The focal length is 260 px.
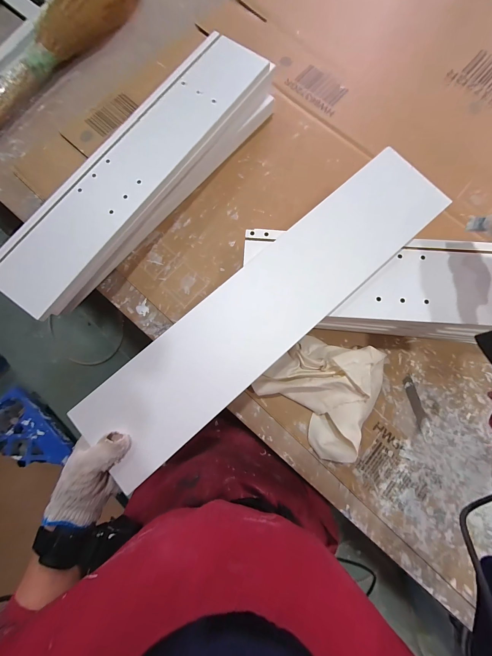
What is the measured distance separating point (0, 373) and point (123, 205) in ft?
4.075

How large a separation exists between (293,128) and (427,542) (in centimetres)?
74.3

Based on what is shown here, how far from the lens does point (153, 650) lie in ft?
0.434

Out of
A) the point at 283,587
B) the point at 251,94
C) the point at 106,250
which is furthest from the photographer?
the point at 251,94

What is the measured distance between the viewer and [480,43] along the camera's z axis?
55.8 cm

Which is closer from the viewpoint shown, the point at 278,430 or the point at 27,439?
the point at 278,430

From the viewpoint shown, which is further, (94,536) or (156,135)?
(156,135)

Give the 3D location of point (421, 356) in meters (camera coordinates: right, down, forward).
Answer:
(0.290, 0.047, 0.430)

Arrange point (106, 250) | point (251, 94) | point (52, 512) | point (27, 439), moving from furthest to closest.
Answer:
1. point (27, 439)
2. point (251, 94)
3. point (106, 250)
4. point (52, 512)

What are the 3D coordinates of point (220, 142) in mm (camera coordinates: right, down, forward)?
(-45, -330, 464)

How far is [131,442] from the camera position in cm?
30.3

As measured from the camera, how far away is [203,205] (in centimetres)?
48.5

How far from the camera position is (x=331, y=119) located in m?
0.526

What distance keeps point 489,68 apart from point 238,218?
24.66 inches

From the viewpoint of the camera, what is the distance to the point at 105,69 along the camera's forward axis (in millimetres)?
561

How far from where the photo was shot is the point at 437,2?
1.896ft

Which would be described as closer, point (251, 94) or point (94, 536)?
point (94, 536)

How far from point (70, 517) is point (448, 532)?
19.92 inches

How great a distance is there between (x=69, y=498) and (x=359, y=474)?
0.381 m

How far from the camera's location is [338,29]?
0.573 m

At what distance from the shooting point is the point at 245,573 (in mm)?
166

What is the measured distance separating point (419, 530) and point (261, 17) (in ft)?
3.321

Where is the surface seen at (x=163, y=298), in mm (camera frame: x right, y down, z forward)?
(-142, -52, 451)
